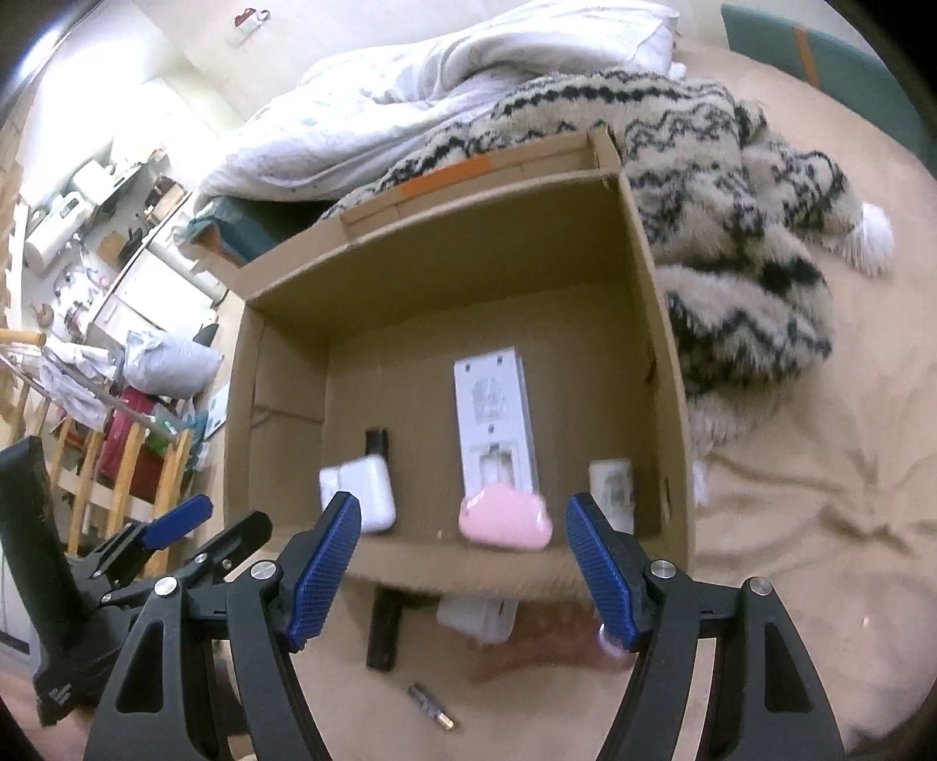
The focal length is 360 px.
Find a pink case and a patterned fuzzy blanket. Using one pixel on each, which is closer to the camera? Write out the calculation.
Pink case: at (502, 516), depth ≈ 19.9 cm
Patterned fuzzy blanket: at (730, 202), depth ≈ 16.1 cm
Depths: 16.1 < 19.9
Closer: patterned fuzzy blanket
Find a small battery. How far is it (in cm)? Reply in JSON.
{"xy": [417, 693], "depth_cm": 18.7}
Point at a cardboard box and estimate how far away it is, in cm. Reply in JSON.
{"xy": [349, 342], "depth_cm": 32.5}
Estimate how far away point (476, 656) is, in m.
0.192
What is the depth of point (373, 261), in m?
0.214
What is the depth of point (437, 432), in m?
0.267
